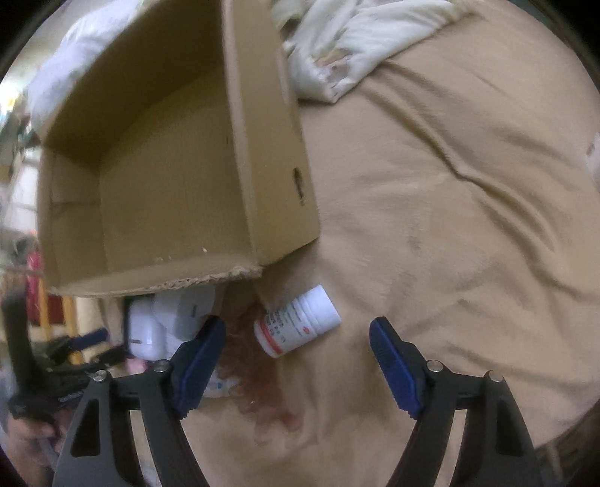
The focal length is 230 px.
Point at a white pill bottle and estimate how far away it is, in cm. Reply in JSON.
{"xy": [298, 320], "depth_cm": 12.3}
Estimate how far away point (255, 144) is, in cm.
6.4
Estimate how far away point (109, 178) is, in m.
0.202
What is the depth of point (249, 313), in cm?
15.4
